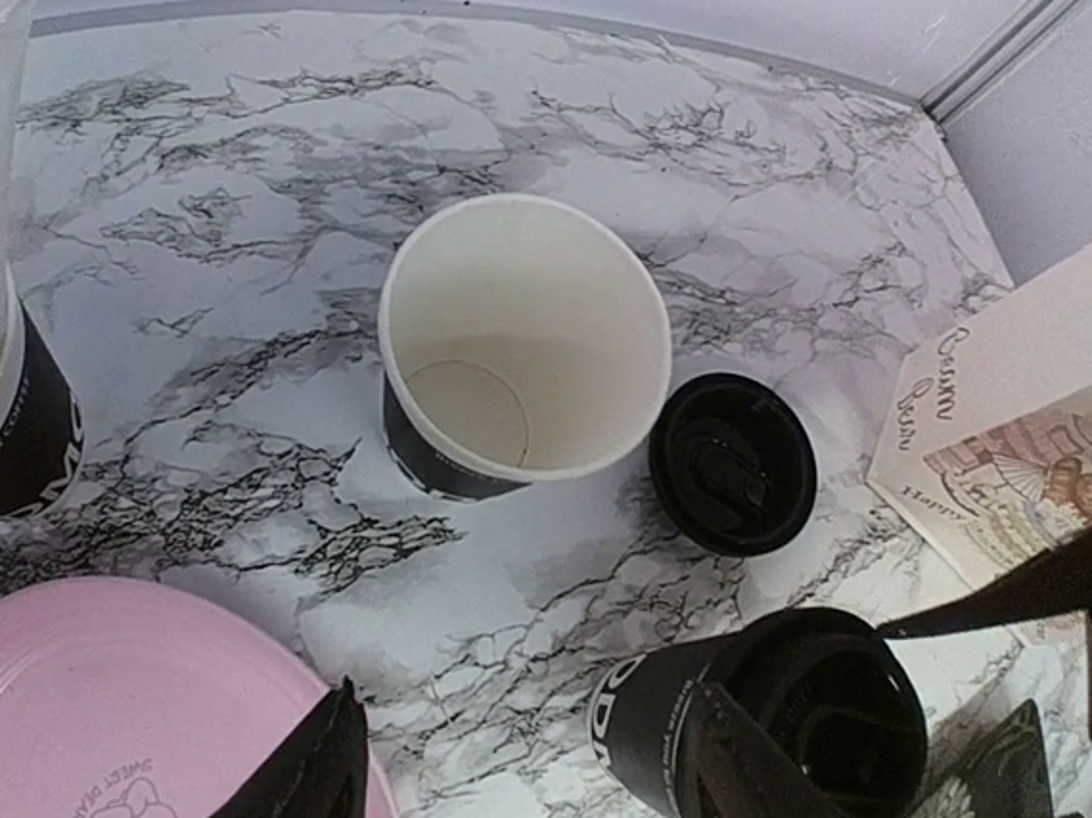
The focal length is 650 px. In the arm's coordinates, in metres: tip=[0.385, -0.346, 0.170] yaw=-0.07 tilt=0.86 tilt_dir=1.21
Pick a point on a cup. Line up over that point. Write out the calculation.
Cup: pixel (16, 462)
Spot straight below the gripper: (398, 665)
Gap right in the image ≈ -0.133 m
Gap up in the image ≈ 0.053 m
Image right, in the arm's axes = (cos(yaw), sin(yaw)) = (cos(-0.07), sin(-0.07)) = (0.998, -0.070)
Image up, in the arm's axes = (-sin(yaw), cos(yaw)) = (0.070, 0.998)
Move = gap right × image right + gap up × image up = -0.133 × (0.998, -0.070) + 0.053 × (0.070, 0.998) = (-0.129, 0.062) m
Goal = tip + move = (0.385, -0.346) + (-0.129, 0.062) = (0.256, -0.284) m
Distance to move = √((-0.129)² + 0.062²) = 0.143 m
Lined up already (within 0.02 m)? 0.143 ≥ 0.02, so no
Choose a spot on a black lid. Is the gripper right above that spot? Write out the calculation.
Black lid: pixel (730, 456)
Spot straight below the gripper: (398, 665)
Gap right in the image ≈ 0.159 m
Gap up in the image ≈ 0.094 m
Image right, in the arm's axes = (cos(yaw), sin(yaw)) = (cos(-0.07), sin(-0.07)) = (0.998, -0.070)
Image up, in the arm's axes = (-sin(yaw), cos(yaw)) = (0.070, 0.998)
Move = gap right × image right + gap up × image up = 0.159 × (0.998, -0.070) + 0.094 × (0.070, 0.998) = (0.165, 0.083) m
Goal = tip + move = (0.385, -0.346) + (0.165, 0.083) = (0.550, -0.263) m
Distance to move = √(0.165² + 0.083²) = 0.185 m
Lined up (within 0.02 m)? 0.185 ≥ 0.02, so no
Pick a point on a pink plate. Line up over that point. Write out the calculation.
Pink plate: pixel (92, 705)
Spot straight below the gripper: (398, 665)
Gap right in the image ≈ -0.120 m
Gap up in the image ≈ -0.026 m
Image right, in the arm's axes = (cos(yaw), sin(yaw)) = (cos(-0.07), sin(-0.07)) = (0.998, -0.070)
Image up, in the arm's axes = (-sin(yaw), cos(yaw)) = (0.070, 0.998)
Move = gap right × image right + gap up × image up = -0.120 × (0.998, -0.070) + (-0.026) × (0.070, 0.998) = (-0.122, -0.018) m
Goal = tip + move = (0.385, -0.346) + (-0.122, -0.018) = (0.263, -0.364) m
Distance to move = √((-0.122)² + (-0.018)²) = 0.123 m
Lined up already (within 0.02 m)? 0.123 ≥ 0.02, so no
